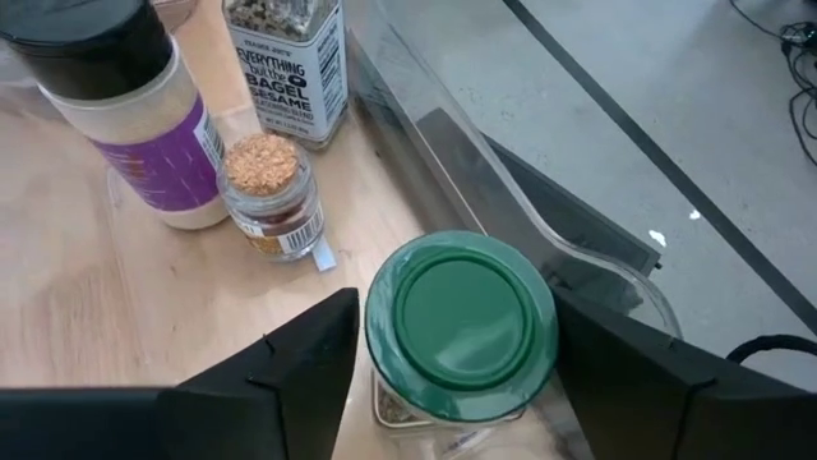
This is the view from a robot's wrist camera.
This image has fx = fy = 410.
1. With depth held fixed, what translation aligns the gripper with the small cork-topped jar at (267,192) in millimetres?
Jog 70 millimeters to the left and 11 millimeters up.
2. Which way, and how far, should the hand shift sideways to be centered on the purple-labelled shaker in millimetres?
Should be 111 millimeters to the left.
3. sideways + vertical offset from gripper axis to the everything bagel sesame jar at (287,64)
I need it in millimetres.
The alignment correction needed for the everything bagel sesame jar at (287,64) in the gripper's own frame is 67 millimeters to the left and 61 millimeters up.
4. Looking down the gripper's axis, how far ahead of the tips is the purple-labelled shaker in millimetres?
55 millimeters more.
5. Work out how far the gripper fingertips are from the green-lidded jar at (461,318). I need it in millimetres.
About 21 millimeters from the green-lidded jar at (461,318).
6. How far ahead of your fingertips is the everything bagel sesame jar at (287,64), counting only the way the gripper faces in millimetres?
The everything bagel sesame jar at (287,64) is 109 millimeters ahead.
